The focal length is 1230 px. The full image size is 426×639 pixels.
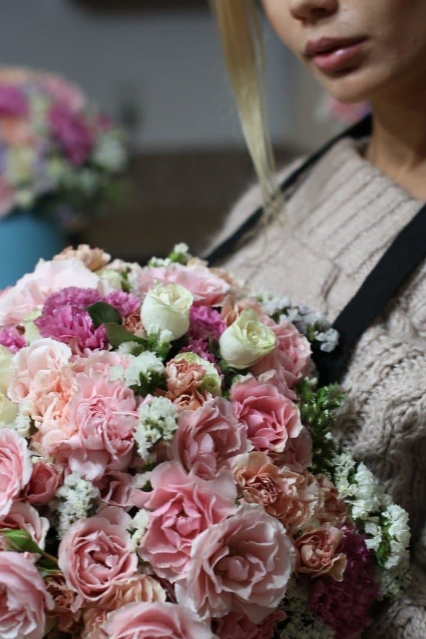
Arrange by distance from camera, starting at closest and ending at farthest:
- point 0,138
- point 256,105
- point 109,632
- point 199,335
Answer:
1. point 109,632
2. point 199,335
3. point 256,105
4. point 0,138

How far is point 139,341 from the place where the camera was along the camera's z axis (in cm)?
78

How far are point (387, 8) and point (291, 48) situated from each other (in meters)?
0.09

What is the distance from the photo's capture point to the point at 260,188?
47.2 inches

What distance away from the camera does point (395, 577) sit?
81 cm

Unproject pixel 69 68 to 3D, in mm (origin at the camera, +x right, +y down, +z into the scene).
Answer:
(-420, -735, 3720)

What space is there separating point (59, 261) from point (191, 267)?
0.09 meters

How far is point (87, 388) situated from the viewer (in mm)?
734

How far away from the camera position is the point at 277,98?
3830 mm

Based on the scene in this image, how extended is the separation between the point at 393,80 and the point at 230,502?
1.30 ft

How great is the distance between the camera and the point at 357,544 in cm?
79

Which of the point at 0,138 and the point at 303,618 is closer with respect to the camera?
the point at 303,618

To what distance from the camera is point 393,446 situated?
33.5 inches

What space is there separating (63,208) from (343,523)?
1175mm

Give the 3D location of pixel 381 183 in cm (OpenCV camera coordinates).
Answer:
(14, -11, 105)

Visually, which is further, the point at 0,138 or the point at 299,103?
the point at 299,103

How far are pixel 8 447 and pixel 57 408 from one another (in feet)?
0.12

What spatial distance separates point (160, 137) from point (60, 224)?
1.95 m

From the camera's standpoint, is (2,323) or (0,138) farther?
(0,138)

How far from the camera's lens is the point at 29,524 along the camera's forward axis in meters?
0.71

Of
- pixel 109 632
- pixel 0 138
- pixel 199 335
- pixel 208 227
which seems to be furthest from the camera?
pixel 208 227

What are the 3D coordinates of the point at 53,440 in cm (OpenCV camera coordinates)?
(-9, 7, 72)

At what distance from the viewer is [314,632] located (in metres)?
0.77
